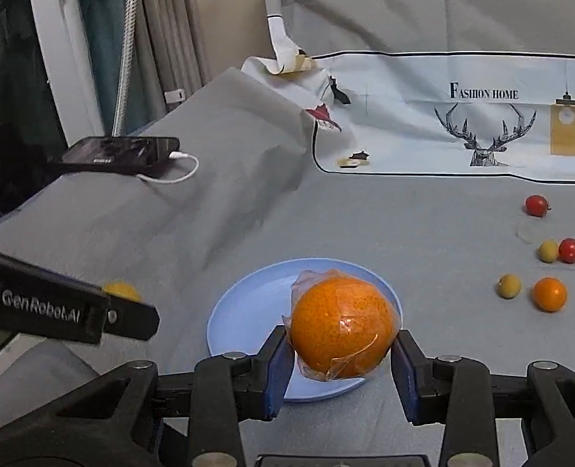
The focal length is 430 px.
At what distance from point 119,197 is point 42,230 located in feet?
0.31

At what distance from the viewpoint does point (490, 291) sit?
0.45 meters

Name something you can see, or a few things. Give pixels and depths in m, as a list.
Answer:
- plate (237, 329): 0.451 m
- lamp stand (128, 31): 0.815 m

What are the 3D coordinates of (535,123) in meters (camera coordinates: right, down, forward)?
(0.432, -0.199, 0.661)

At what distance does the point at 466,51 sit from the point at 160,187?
1.836 ft

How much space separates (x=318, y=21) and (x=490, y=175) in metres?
0.44

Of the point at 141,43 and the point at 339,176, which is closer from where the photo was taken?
the point at 339,176

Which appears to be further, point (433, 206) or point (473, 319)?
point (433, 206)

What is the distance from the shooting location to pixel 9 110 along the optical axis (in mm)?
1284

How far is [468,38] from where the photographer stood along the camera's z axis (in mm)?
661

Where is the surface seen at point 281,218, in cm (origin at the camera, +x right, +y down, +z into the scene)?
(-0.8, -2.2, 63.8)

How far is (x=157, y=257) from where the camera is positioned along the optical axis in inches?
18.26

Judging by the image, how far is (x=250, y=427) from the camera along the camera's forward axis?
0.36 metres

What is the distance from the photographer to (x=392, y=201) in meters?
0.64

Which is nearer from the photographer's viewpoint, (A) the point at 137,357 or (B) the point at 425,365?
(B) the point at 425,365

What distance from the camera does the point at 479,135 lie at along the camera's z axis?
0.72m

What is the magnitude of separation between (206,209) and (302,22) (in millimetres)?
485

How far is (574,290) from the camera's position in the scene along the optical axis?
41.3 cm
